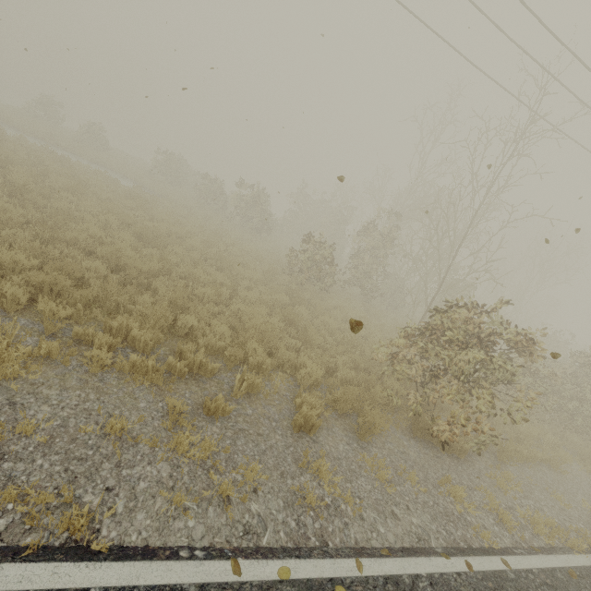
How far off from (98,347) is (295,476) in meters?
3.43

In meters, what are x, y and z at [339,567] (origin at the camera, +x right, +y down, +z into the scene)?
(0.46, 2.82, 3.07)

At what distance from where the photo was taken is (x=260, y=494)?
3.59 meters

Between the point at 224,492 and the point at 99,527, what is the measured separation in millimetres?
1191

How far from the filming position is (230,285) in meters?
8.99

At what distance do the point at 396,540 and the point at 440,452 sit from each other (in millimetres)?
3085

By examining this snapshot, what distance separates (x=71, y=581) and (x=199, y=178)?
103 feet

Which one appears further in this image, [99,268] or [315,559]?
[99,268]

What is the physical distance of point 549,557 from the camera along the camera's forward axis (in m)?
4.62

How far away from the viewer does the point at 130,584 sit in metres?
2.27

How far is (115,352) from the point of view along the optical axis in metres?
4.72

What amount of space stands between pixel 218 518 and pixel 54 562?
138 centimetres

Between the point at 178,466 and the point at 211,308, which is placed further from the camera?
the point at 211,308

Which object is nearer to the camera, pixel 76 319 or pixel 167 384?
pixel 167 384

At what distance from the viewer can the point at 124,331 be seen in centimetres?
494

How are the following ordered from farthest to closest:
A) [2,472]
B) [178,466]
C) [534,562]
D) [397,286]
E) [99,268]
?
1. [397,286]
2. [99,268]
3. [534,562]
4. [178,466]
5. [2,472]

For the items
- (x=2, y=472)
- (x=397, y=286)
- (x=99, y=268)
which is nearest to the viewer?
(x=2, y=472)

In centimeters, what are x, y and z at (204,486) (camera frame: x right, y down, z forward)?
(-104, 218, 338)

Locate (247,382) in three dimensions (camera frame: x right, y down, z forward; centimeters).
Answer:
(-82, 151, 510)

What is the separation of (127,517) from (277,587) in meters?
1.51

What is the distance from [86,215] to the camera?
8953 mm

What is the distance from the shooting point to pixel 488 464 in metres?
6.77
